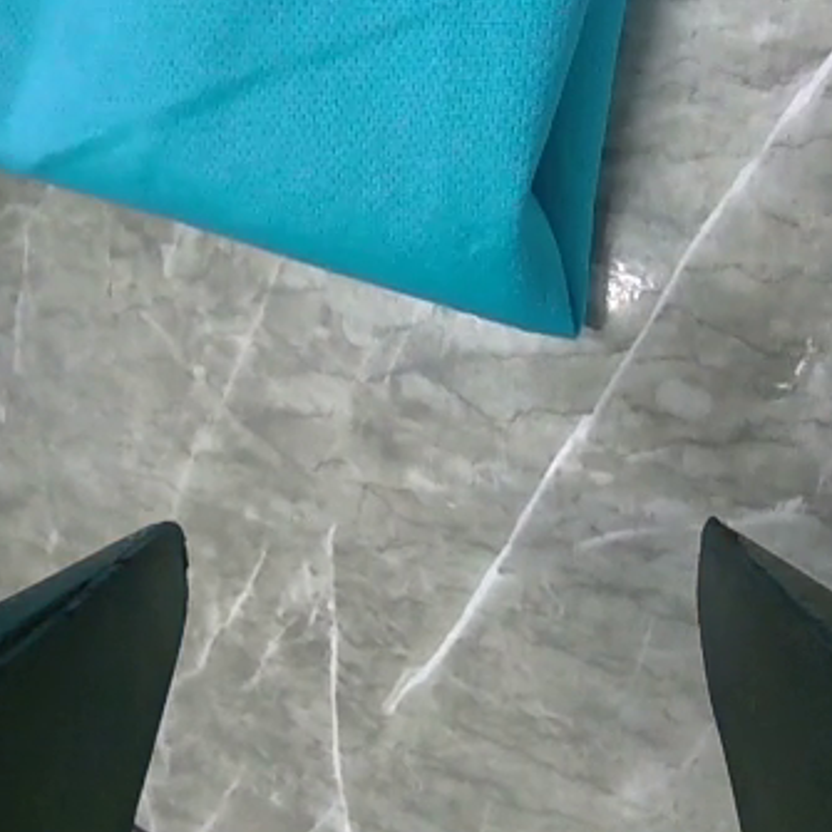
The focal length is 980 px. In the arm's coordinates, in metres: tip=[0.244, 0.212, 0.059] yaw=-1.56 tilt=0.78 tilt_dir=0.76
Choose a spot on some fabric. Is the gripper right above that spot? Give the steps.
Fabric: at (321, 48)
Where the gripper would land: (584, 456)
Gap right in the image ~ -0.038 m
Gap up in the image ~ 0.072 m
Image right, in the arm's axes = (cos(yaw), sin(yaw)) = (cos(-1.56), sin(-1.56)) = (0.011, -1.000)
Image up, in the arm's axes = (-sin(yaw), cos(yaw)) = (1.000, 0.011)
Move = gap right * image right + gap up * image up = -0.038 * (0.011, -1.000) + 0.072 * (1.000, 0.011) = (0.072, 0.039) m
Goal = tip + move = (0.244, 0.212) + (0.072, 0.039) = (0.316, 0.251) m
Length of the move = sqrt(0.072**2 + 0.039**2) = 0.082 m
Lined up (within 0.02 m)? 0.082 >= 0.02, so no
